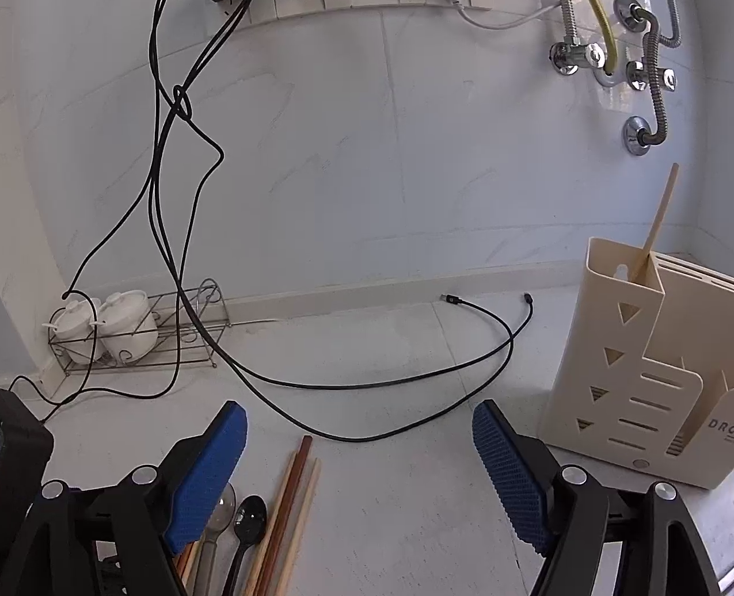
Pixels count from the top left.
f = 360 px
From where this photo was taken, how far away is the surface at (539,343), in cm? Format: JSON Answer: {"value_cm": 39.1}
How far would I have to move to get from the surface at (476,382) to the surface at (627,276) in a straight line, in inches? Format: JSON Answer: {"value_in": 7.5}
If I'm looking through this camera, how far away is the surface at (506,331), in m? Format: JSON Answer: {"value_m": 0.422}
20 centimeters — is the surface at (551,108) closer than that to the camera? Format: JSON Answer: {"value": false}
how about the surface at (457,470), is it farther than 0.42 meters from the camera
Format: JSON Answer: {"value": false}
